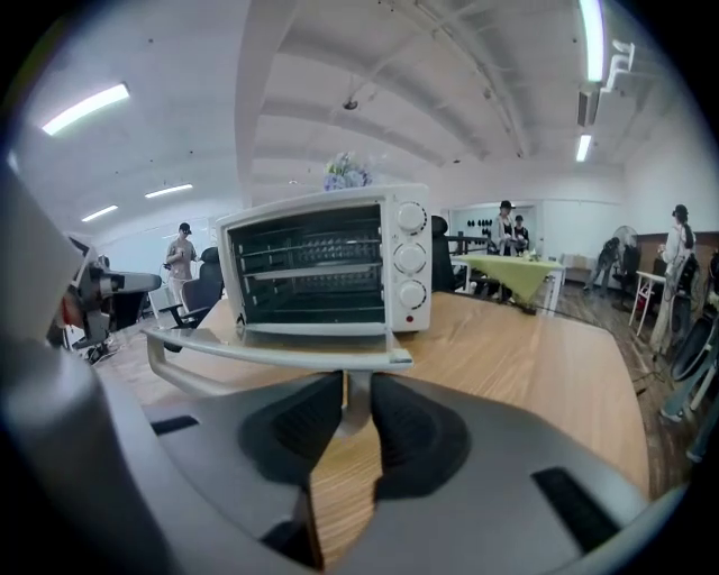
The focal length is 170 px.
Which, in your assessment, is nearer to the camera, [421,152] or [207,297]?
[207,297]

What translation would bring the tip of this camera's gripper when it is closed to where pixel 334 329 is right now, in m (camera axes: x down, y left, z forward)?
(0.023, 0.048, 0.206)

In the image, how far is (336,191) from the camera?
0.803 feet

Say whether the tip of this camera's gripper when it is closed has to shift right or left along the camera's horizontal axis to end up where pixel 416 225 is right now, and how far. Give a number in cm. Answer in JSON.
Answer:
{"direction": "right", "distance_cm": 8.7}

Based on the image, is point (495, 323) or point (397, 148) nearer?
point (495, 323)

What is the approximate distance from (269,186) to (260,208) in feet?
18.756

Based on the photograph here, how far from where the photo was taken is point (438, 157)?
4.277 metres

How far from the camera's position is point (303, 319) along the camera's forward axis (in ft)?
1.128

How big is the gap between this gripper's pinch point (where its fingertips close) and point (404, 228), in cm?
21.3

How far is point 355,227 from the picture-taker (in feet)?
1.020

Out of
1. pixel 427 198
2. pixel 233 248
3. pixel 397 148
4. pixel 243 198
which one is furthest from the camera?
pixel 397 148

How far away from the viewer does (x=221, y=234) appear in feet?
0.912

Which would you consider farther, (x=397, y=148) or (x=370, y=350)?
(x=397, y=148)

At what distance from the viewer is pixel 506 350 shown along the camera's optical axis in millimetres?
237

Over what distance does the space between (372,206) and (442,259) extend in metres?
1.226

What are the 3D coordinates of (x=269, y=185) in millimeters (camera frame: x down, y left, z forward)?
(-3170, 2883, 4298)

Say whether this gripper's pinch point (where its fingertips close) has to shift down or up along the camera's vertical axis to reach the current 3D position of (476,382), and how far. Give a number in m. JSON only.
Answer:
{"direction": "down", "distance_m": 0.074}

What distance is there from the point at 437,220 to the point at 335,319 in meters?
1.264

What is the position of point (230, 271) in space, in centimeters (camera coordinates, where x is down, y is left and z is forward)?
(-3.9, 28.1, 30.4)

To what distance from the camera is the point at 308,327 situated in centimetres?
31.8

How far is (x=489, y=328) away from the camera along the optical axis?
316 mm

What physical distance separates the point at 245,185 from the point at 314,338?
3.178 m

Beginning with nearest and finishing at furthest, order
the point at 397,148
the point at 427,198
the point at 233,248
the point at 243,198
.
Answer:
the point at 427,198
the point at 233,248
the point at 243,198
the point at 397,148

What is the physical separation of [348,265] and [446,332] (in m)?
0.240

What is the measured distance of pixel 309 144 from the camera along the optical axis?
132.18 inches

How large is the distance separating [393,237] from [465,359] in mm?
228

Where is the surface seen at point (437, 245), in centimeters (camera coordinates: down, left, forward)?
(-36.1, -60.5, 129.5)
